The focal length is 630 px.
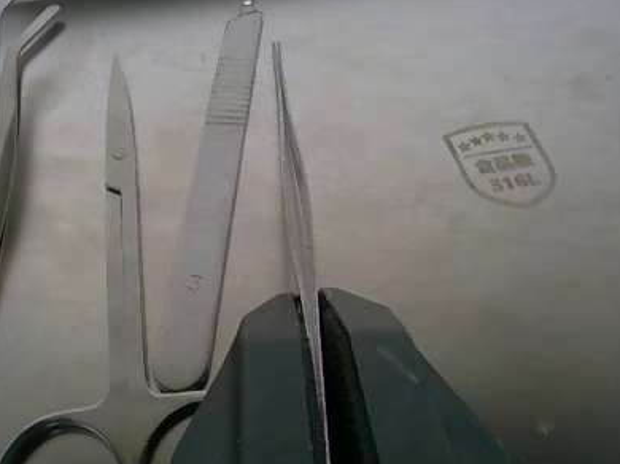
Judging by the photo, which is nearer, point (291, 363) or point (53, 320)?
point (291, 363)

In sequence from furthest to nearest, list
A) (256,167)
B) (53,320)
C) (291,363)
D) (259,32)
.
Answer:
(259,32) > (256,167) > (53,320) > (291,363)

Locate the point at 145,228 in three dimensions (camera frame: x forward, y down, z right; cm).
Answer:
(11.8, -0.1, -3.2)

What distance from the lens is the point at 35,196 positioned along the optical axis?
121 millimetres

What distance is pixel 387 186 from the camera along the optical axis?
0.418ft

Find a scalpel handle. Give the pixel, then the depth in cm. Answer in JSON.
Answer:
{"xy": [217, 188], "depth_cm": 12.4}

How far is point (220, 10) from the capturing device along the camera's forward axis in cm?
15.5

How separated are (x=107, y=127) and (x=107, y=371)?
5.7cm

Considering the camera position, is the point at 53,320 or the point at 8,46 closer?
the point at 53,320

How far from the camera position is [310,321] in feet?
0.304

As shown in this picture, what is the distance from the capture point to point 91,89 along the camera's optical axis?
0.139m

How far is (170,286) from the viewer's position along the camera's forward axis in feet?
0.363

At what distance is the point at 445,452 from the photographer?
6.4 cm

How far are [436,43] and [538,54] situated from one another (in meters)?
0.024

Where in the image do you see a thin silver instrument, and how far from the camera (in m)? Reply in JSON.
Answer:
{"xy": [290, 170], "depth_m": 0.127}

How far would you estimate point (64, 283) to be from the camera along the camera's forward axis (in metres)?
0.110

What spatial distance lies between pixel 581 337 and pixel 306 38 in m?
0.089

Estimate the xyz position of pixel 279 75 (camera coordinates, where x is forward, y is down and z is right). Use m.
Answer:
(0.143, -0.035, -0.007)
